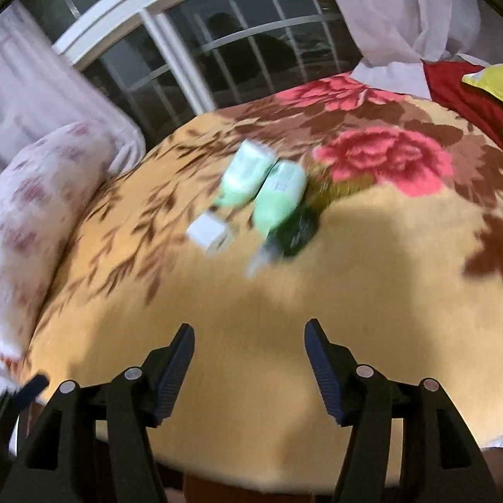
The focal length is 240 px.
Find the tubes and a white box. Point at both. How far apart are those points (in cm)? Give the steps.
Tubes: at (246, 176), depth ≈ 26.4 cm
White box: at (209, 232), depth ≈ 27.3 cm
Difference in the image plane ≈ 7.8 cm
Depth difference = 27.3 - 26.4 = 0.9 cm
Distance = √(difference in the image plane² + depth difference²) = √(7.8² + 0.9²) = 7.9 cm
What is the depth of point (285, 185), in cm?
24.2
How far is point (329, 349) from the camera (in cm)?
8.9
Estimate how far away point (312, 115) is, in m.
0.388
